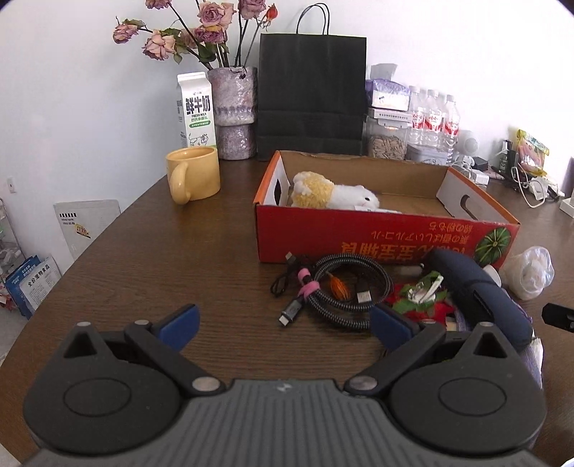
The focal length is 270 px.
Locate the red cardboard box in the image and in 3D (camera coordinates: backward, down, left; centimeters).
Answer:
[377,236], at (-26.6, -0.3, -9.5)

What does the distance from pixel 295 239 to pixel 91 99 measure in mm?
909

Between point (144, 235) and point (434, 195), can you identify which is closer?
point (144, 235)

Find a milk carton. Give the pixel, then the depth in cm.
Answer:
(196, 109), 53.6 cm

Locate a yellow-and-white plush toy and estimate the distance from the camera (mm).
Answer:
[331,192], 348 mm

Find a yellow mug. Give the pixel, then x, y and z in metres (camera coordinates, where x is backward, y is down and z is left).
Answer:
(193, 174), at (-0.419, -0.108, 0.152)

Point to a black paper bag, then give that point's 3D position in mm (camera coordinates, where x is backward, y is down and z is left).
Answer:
(312,96), at (-565, -335, -63)

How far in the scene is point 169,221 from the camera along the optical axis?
0.386 meters

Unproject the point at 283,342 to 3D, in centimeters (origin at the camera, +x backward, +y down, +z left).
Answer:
(-21.0, 8.5, 0.1)

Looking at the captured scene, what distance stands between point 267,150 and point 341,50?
1.027ft

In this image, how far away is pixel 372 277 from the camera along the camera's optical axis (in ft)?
0.897

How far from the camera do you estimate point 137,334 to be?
3.11 inches

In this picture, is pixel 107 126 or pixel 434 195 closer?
pixel 434 195

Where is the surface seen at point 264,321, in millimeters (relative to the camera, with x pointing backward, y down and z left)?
(-230, 72, 18)

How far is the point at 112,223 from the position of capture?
1.253 ft

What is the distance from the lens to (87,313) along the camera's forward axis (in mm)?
220

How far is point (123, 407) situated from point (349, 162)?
0.465 metres

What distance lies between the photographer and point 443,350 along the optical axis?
0.259 ft

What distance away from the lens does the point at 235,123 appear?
599mm

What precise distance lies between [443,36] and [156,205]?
881 millimetres

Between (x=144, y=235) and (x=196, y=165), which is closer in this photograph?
(x=144, y=235)

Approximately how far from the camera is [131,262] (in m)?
0.297

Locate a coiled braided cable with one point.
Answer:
(339, 319)
